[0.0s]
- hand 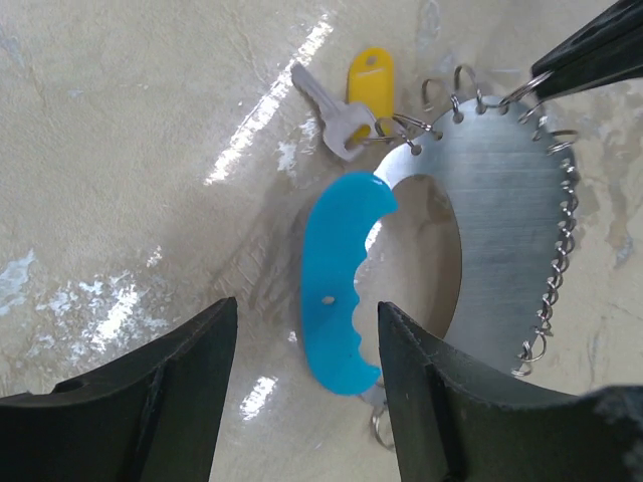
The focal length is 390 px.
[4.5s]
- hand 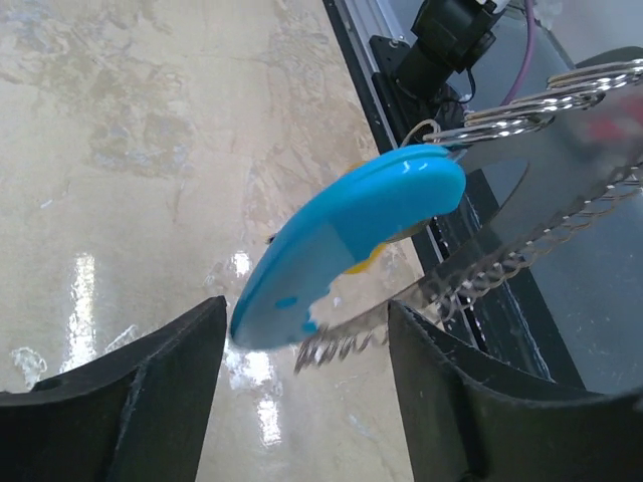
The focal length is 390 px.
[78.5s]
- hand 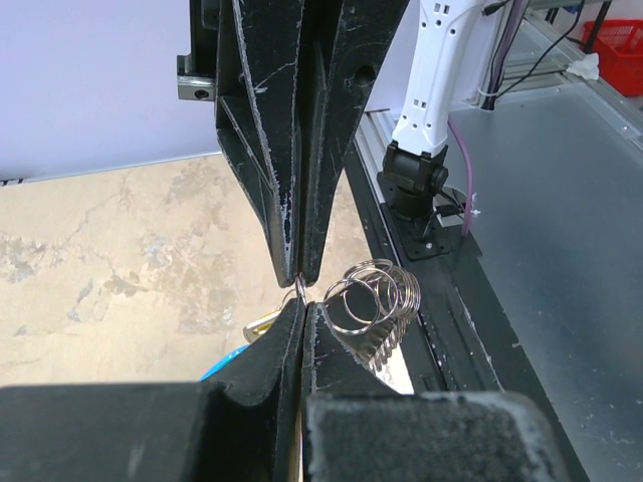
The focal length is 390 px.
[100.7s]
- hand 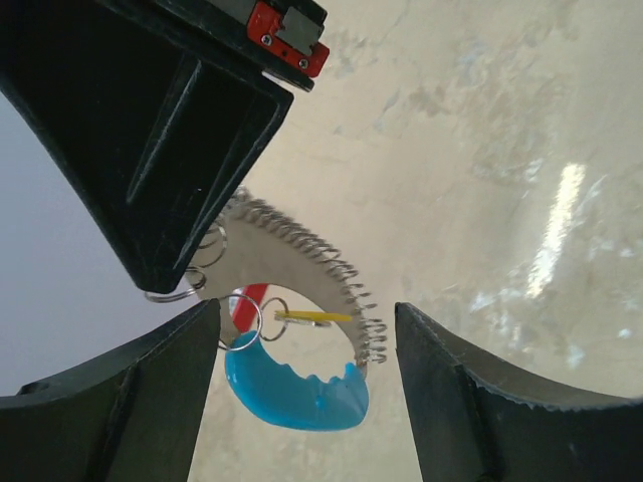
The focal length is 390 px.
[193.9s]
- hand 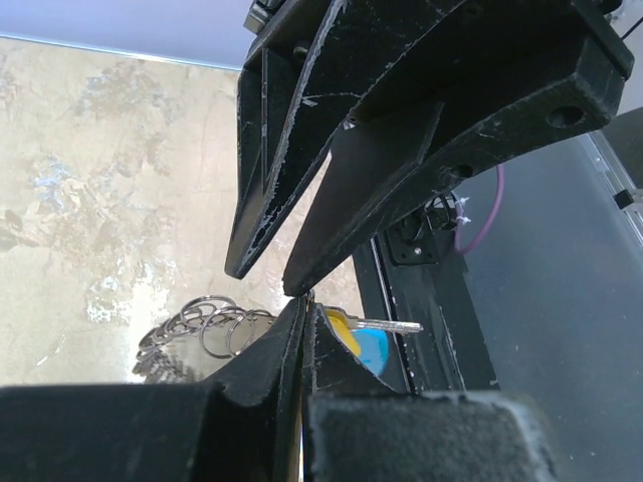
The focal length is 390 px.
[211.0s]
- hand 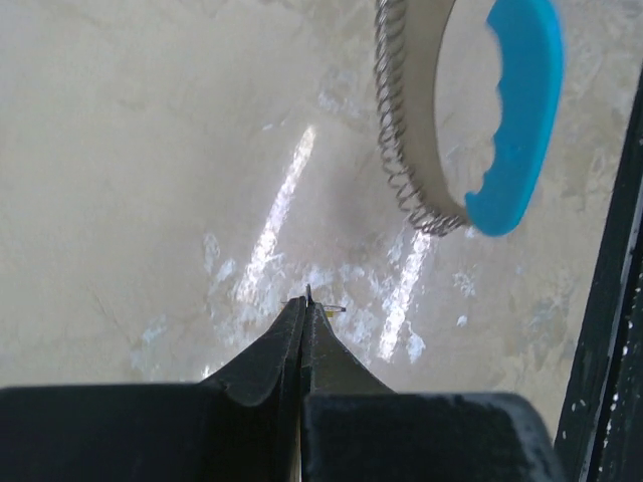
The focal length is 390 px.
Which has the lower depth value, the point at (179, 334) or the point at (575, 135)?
The point at (179, 334).
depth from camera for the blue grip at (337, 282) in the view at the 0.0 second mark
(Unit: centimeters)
Approx. 17.2 cm.
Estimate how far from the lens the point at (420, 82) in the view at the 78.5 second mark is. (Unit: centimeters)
Approx. 47.1 cm.
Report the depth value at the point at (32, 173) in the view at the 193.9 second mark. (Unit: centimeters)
Approx. 42.9 cm.
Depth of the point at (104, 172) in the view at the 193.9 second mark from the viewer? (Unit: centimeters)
Approx. 45.5 cm.
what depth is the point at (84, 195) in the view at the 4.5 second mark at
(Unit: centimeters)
Approx. 29.8 cm.
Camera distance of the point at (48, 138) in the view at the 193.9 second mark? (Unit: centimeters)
Approx. 45.5 cm.
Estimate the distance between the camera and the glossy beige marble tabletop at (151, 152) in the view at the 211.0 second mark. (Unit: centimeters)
Approx. 32.7 cm.
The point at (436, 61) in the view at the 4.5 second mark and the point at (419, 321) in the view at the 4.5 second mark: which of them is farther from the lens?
The point at (436, 61) in the view at the 4.5 second mark.
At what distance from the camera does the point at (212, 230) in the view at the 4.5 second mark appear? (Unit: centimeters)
Approx. 32.9 cm.
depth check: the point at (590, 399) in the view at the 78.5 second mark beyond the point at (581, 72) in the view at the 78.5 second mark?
No.
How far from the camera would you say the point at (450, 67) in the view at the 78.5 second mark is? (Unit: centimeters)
Approx. 44.9 cm.
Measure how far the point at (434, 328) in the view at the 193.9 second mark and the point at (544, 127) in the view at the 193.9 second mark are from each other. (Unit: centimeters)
Approx. 40.9 cm.
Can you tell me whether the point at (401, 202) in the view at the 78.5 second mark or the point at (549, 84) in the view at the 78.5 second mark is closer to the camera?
The point at (401, 202) in the view at the 78.5 second mark.
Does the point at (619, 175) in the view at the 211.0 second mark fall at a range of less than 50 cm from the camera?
Yes.
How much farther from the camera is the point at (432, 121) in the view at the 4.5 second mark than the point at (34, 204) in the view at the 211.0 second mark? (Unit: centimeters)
19.2 cm.
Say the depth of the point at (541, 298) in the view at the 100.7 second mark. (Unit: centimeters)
Approx. 40.5 cm.
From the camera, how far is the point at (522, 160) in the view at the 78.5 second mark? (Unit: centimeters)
Approx. 72.5 cm.
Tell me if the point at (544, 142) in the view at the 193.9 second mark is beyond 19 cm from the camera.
No.
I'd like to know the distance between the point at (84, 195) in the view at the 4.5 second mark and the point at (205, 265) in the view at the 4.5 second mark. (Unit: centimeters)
Approx. 10.6 cm.
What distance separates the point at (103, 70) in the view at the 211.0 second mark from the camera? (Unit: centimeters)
Approx. 33.3 cm.
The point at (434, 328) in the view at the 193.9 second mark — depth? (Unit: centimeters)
Approx. 48.1 cm.
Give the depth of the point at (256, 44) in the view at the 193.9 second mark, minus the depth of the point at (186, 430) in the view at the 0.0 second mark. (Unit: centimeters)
4.5 cm.
